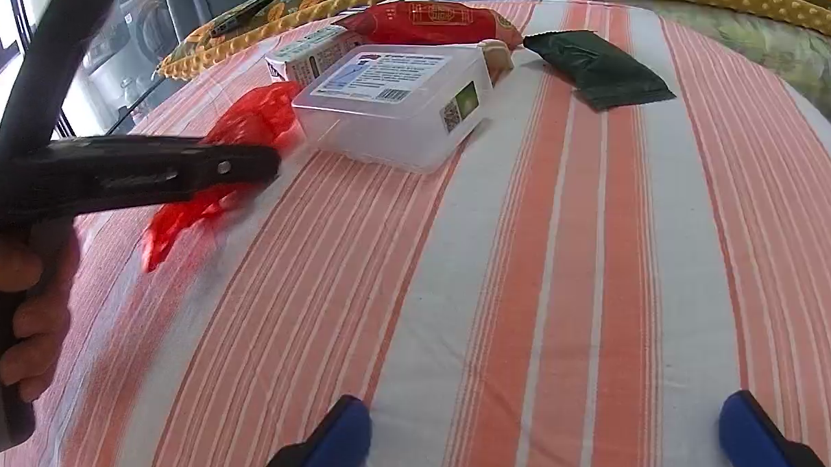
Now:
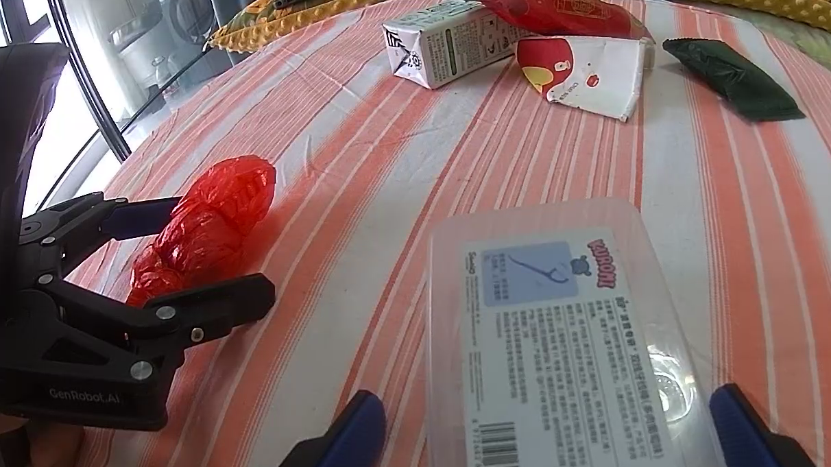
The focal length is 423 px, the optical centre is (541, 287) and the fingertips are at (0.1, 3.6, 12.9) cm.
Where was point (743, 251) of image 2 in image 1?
[536, 244]
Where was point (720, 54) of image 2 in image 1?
[578, 43]
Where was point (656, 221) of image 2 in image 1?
[448, 220]
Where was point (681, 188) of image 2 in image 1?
[488, 184]
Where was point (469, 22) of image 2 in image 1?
[333, 47]
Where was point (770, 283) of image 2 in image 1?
[558, 277]
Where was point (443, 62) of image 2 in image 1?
[310, 86]
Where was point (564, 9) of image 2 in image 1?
[421, 20]
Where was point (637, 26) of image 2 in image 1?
[505, 27]
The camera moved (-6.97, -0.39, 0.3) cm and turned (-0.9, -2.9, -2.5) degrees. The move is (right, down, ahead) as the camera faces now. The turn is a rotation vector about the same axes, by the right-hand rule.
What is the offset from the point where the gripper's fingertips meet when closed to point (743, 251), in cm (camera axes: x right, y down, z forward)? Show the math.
Match in image 1: (536, 244)
Lens distortion: too large to triangulate
Estimated depth ≈ 14.6 cm
Right of the camera ≈ 7.6 cm
Down from the camera ≈ -1.4 cm
From the fingertips = (right, down, depth) - fingertips = (7.6, -1.4, 14.6) - (0.1, 3.6, 12.9) = (7.5, -5.0, 1.7) cm
Between the fingers? no
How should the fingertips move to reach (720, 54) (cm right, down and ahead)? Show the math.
Match in image 1: (578, 43)
Lens distortion: too large to triangulate
Estimated depth ≈ 21.4 cm
Right of the camera ≈ 10.9 cm
Down from the camera ≈ -14.3 cm
From the fingertips = (right, down, depth) - fingertips = (10.9, -14.3, 21.4) - (0.1, 3.6, 12.9) = (10.8, -17.9, 8.5) cm
Between the fingers? no
